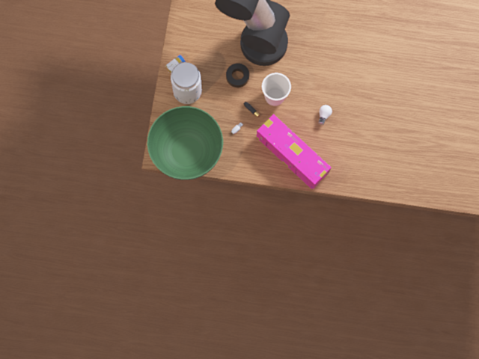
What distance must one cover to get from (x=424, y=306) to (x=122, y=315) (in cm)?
97.6

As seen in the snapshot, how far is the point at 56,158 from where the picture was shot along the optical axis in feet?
9.704

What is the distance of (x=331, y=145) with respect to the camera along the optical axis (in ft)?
7.632

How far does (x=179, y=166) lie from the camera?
7.546 ft

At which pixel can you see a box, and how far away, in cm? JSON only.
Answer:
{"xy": [293, 152], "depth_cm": 225.6}

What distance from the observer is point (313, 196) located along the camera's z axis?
2.937 m

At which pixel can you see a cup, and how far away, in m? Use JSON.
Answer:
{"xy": [275, 88], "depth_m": 2.359}

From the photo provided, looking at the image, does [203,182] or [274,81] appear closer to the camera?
[274,81]

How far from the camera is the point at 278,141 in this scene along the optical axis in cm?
226.2

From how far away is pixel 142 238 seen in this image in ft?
9.499

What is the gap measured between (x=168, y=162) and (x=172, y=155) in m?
0.025

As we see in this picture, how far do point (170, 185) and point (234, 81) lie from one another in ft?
2.270

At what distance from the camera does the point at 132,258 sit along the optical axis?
2878 millimetres

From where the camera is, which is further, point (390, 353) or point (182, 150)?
point (390, 353)

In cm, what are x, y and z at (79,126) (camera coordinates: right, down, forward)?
(-54.1, -18.1, 298.6)

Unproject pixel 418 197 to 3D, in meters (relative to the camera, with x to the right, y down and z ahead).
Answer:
(0.466, 0.048, 2.295)

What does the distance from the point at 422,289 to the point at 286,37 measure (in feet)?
3.313

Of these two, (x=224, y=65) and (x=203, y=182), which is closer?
(x=224, y=65)

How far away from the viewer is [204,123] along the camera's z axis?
229.5cm
